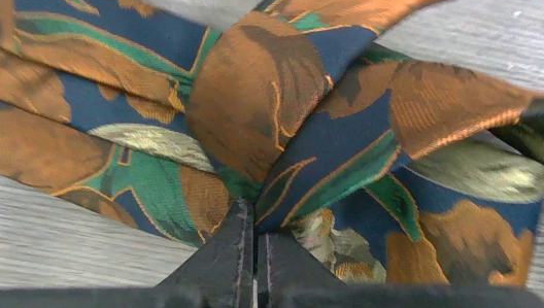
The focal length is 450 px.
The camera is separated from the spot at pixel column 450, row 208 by 148 millimetres.
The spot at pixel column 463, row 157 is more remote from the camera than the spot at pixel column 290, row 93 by 29 millimetres.
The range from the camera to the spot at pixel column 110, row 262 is 167 millimetres.
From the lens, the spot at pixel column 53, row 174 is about 157 millimetres away.
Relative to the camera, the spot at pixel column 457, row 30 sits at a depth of 164 millimetres.
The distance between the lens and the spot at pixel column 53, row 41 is 151 millimetres.
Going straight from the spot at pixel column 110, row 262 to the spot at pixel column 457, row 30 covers 155 millimetres.
